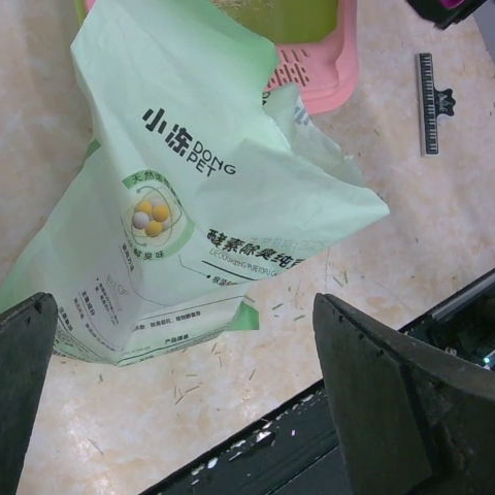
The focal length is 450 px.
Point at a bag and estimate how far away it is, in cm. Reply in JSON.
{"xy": [217, 191], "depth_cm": 26.1}
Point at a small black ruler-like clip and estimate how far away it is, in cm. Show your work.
Position in the image: (435, 100)
Edges: (420, 104), (455, 102)
Apparent span = sqrt((455 - 420)^2 + (104 - 102)^2) = 35 px
Physical span: about 4.6 cm
Depth = focal length * physical span / apparent span = 450 * 4.6 / 35 = 59.1 cm
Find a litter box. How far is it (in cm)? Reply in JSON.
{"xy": [317, 66], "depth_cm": 42.7}
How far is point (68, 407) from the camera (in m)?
0.400
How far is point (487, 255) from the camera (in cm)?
60.8
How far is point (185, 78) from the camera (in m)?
0.242
